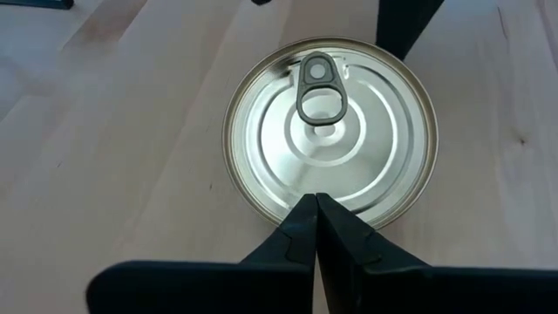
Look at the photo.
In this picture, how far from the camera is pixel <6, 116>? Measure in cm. About 19.0cm.
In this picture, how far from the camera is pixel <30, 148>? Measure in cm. About 17.6cm.
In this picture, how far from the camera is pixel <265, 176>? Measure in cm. About 11.2cm.
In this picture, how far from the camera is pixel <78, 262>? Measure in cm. About 14.1cm.
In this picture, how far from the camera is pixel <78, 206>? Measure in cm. About 15.6cm.
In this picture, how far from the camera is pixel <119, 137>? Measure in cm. About 17.5cm.
